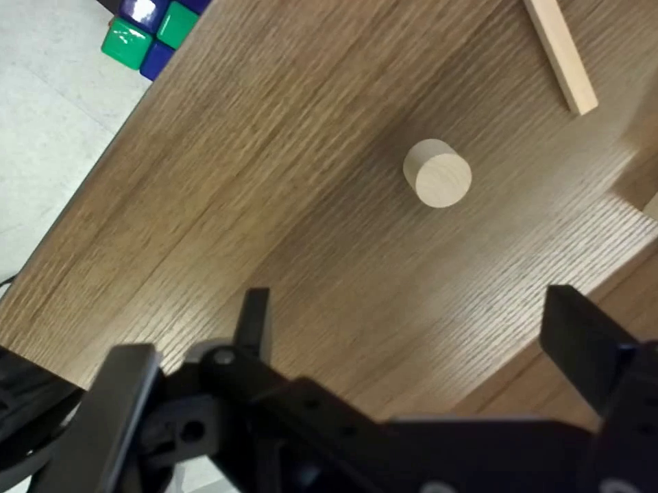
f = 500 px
<question>Can you tell if the spot at x=617, y=174 is more than 40 cm away from the camera? Reply YES or NO.</question>
<answer>NO</answer>
<question>Give me the depth of the spot at x=256, y=133. Give it in centimeters.</question>
<answer>27.5 cm</answer>
<question>The spot at x=635, y=444 is how far from the camera in centimeters?</question>
<answer>7.8 cm</answer>
<question>I want to know how far the spot at x=25, y=245 is from the camera. Give it in centimeters.</question>
<answer>112.9 cm</answer>
<question>The spot at x=617, y=206 and the spot at x=254, y=62: which one is nearer to the camera?</question>
<answer>the spot at x=254, y=62</answer>
